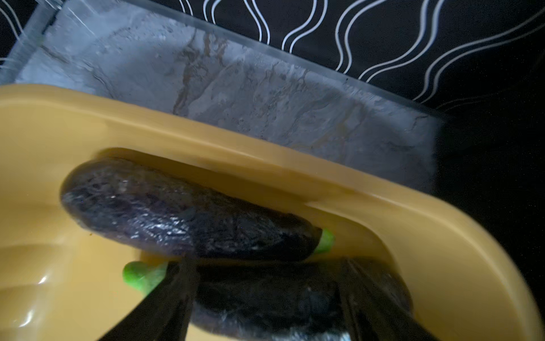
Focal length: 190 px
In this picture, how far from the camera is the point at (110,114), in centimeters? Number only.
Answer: 6.9
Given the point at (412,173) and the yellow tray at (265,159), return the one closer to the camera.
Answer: yellow tray at (265,159)
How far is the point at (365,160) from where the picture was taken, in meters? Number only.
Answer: 0.150
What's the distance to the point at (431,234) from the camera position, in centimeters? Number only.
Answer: 8.1
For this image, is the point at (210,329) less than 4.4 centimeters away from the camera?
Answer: no
